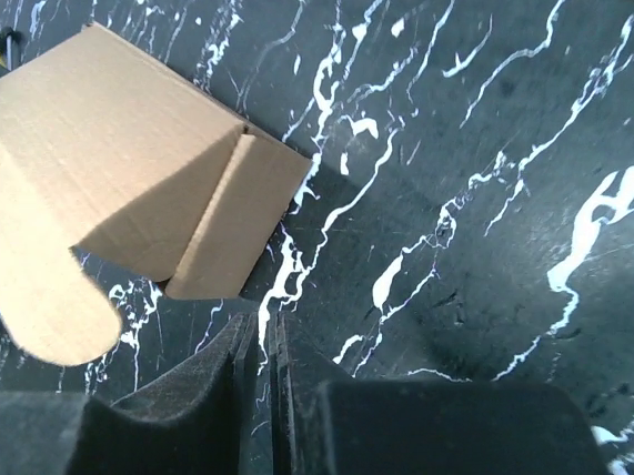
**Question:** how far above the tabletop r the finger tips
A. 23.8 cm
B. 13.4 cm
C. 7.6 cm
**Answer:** C

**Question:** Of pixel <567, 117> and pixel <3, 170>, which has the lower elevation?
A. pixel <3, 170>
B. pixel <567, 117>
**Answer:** B

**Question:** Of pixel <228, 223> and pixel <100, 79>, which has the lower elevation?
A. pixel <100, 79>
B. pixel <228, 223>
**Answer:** B

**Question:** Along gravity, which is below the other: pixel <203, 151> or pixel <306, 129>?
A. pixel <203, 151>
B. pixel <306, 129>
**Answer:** B

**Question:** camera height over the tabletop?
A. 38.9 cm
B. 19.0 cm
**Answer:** B

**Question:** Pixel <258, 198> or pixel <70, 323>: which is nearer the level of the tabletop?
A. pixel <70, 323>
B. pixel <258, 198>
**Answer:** B

